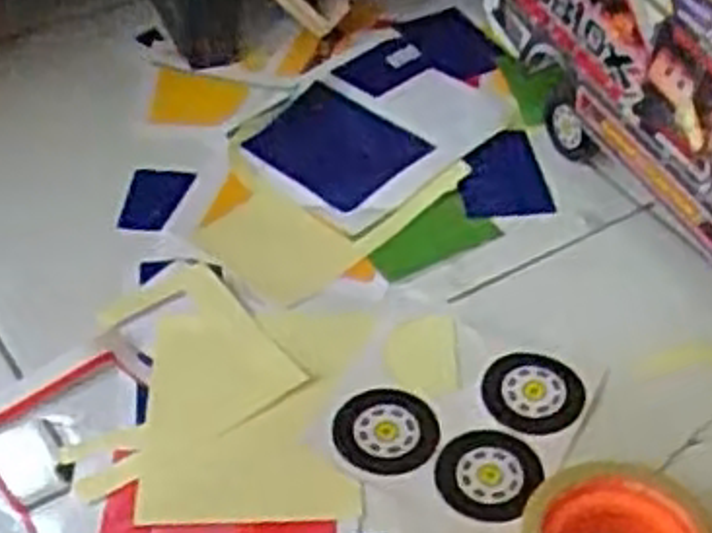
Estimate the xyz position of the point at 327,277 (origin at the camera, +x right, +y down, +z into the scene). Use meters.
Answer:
(-0.018, 0.007, 0.726)

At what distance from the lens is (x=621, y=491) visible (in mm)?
547

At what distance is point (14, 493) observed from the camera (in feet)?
1.96

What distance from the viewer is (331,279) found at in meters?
0.72

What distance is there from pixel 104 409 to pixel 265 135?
242mm

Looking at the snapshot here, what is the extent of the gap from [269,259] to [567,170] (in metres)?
0.21

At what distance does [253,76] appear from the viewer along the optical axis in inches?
32.97

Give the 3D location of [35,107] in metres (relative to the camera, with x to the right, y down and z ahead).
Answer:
(-0.225, -0.111, 0.828)

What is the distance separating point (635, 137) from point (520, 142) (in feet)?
0.32

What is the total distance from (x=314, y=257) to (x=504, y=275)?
4.77 inches

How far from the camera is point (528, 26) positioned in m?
0.76

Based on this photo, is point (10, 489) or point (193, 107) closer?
point (10, 489)

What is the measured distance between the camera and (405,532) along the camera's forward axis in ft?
1.92

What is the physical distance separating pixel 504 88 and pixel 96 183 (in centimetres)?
30.2

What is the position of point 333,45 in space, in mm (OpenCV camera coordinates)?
(-16, -164, 868)

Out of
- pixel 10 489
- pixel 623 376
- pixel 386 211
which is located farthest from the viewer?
pixel 386 211

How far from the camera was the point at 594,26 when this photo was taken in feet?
2.30

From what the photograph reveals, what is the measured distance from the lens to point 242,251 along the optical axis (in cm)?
73.9

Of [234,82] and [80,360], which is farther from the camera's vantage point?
[234,82]

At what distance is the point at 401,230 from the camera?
0.75 m

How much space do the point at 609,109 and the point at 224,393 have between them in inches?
11.84

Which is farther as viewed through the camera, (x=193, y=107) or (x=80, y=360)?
(x=193, y=107)

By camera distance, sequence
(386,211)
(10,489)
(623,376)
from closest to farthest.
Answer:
(10,489) < (623,376) < (386,211)
